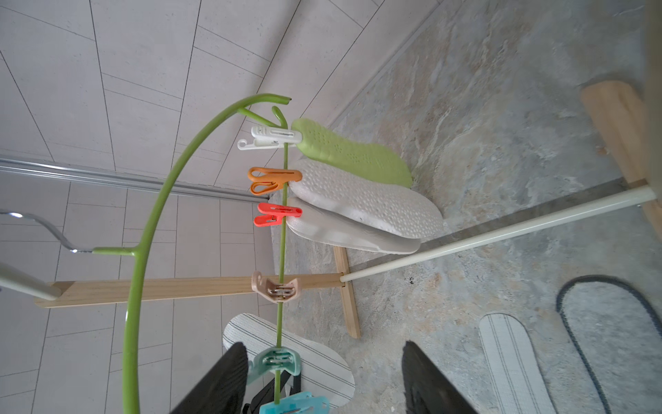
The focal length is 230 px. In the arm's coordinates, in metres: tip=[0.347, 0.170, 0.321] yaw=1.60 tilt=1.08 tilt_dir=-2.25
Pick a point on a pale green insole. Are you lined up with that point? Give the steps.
Pale green insole: at (371, 161)
Where the gripper would land, going straight down: (538, 292)
Gap right in the image ≈ -0.139 m
Gap up in the image ≈ 0.163 m
Image right, in the arm's axes = (cos(yaw), sin(yaw)) = (cos(1.60), sin(1.60)) = (-0.029, 1.000)
Image up, in the arm's axes = (-sin(yaw), cos(yaw)) = (-1.000, -0.029)
Move = gap right × image right + gap up × image up = -0.139 × (-0.029, 1.000) + 0.163 × (-1.000, -0.029) = (-0.159, -0.144) m
Goal = tip + move = (0.347, 0.170) + (-0.159, -0.144) = (0.188, 0.026) m
Distance to move = √((-0.159)² + (-0.144)²) = 0.215 m
Lined up (within 0.02 m)? 0.215 ≥ 0.02, so no
